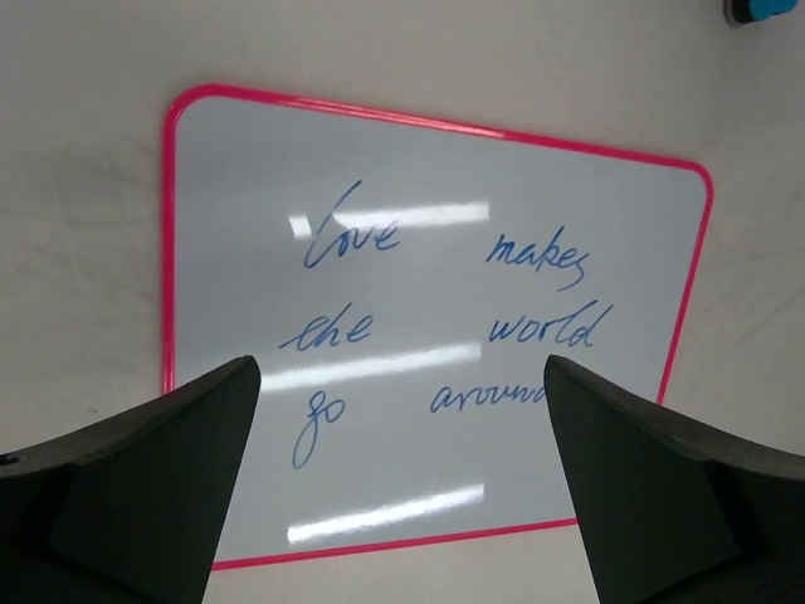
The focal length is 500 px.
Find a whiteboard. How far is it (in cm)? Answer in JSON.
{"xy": [400, 264], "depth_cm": 28.9}
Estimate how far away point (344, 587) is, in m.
0.339
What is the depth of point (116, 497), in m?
0.078
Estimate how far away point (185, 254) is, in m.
0.255
